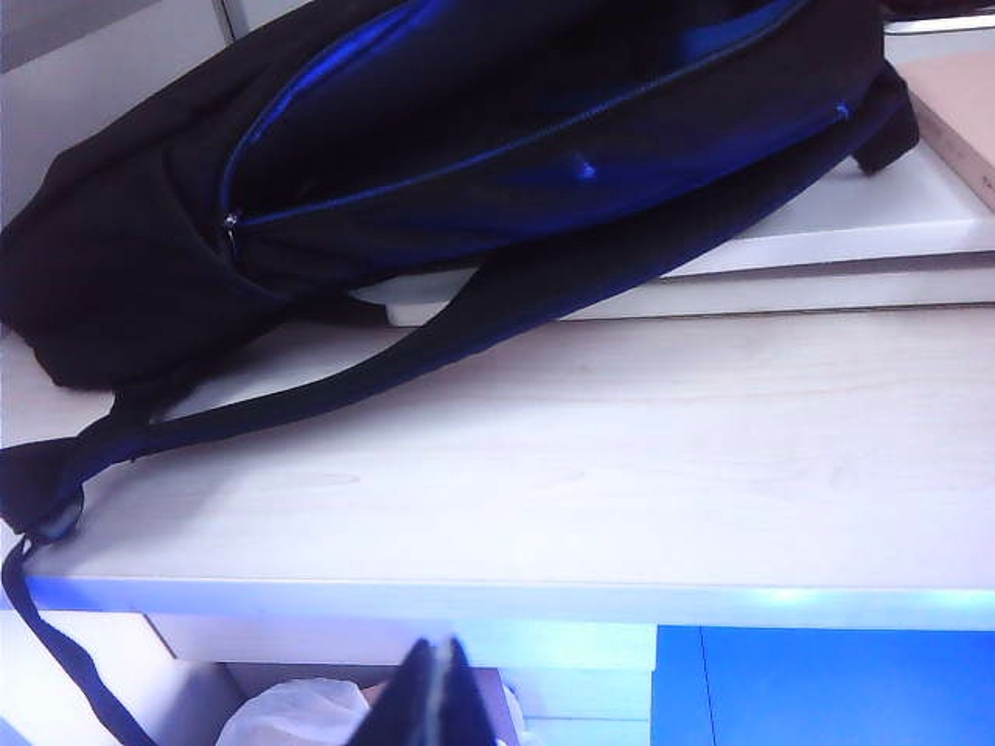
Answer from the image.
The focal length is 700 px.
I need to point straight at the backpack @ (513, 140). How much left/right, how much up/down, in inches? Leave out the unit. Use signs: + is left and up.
[0, 1]
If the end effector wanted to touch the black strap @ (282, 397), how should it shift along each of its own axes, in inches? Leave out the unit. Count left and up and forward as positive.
[4, -3, 8]
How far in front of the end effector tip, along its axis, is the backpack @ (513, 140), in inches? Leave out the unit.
8
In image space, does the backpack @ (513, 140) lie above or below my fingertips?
above
